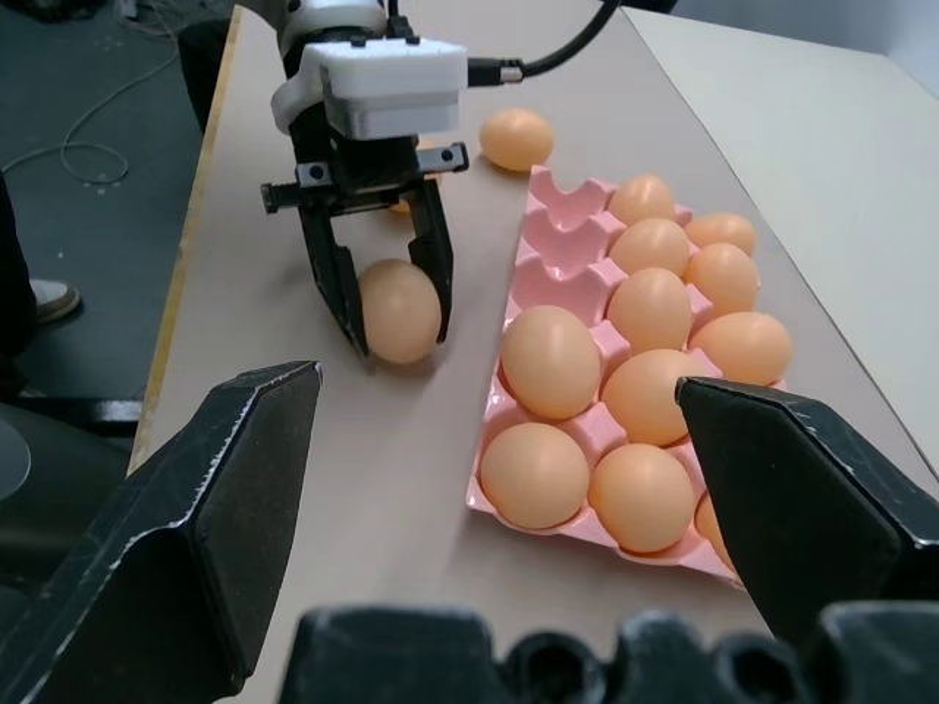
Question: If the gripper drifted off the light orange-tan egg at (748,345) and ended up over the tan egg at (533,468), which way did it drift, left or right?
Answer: left

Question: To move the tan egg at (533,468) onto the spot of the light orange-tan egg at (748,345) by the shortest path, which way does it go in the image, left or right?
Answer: right

